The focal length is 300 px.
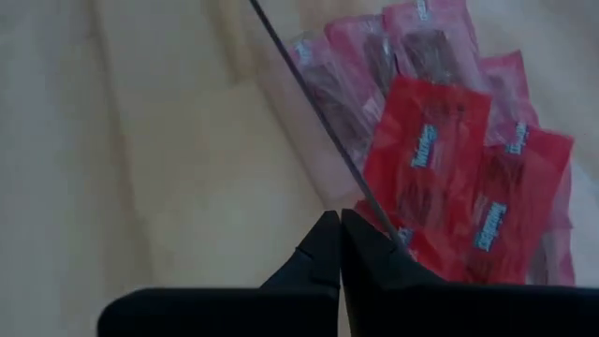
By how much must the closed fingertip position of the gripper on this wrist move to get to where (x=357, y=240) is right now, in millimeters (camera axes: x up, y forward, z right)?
(0, -29, 4)

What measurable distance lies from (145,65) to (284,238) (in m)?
0.14

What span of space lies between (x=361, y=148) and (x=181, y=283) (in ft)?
0.38

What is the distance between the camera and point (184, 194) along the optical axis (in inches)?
6.58

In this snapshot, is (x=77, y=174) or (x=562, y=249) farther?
(x=77, y=174)

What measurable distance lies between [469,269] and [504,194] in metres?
0.04

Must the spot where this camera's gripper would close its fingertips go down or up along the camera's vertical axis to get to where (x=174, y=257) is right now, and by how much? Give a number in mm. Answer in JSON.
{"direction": "down", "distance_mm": 26}

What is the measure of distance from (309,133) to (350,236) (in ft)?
0.36

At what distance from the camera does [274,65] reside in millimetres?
200

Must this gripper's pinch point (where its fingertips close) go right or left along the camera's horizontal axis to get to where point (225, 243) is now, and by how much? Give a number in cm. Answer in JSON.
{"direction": "left", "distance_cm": 5.0}

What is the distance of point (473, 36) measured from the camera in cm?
18.9

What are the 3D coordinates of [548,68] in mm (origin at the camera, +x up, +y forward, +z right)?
(70, 209, 171)

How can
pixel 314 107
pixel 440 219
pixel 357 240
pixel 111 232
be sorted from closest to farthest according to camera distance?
1. pixel 357 240
2. pixel 440 219
3. pixel 111 232
4. pixel 314 107

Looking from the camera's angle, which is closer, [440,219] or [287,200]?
[440,219]

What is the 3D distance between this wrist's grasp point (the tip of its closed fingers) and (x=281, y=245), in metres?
0.06

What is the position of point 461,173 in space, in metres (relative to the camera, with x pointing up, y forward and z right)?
(-0.001, 0.145, 0.076)

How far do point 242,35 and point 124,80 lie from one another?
82 millimetres

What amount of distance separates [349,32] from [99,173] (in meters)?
0.17

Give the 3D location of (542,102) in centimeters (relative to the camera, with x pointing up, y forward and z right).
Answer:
(4.5, 19.9, 15.8)

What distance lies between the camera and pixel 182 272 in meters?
0.15

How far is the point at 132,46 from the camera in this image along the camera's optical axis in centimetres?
20.0

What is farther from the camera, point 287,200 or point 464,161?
point 287,200

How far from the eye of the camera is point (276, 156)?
6.96 inches

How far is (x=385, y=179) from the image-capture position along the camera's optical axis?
15.0cm

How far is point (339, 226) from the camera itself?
9.1 centimetres

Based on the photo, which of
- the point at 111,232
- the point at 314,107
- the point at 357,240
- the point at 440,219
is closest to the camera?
the point at 357,240

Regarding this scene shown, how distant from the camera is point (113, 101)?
0.608ft
